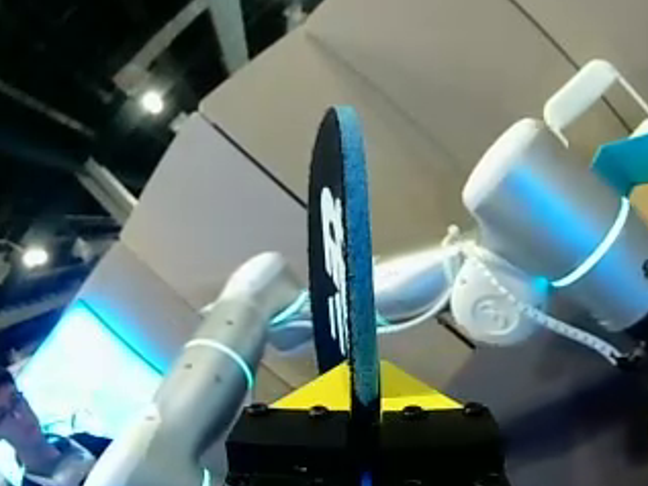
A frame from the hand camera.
point (45, 41) camera range: 12.7 ft
depth reading for point (606, 82): 5.0 ft
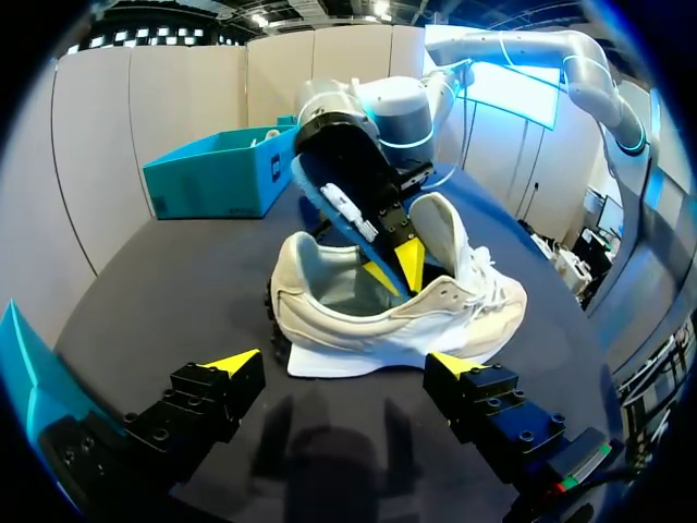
the shoe at (403, 311) camera range: 0.5 ft
depth reading for point (277, 198): 1.6 ft
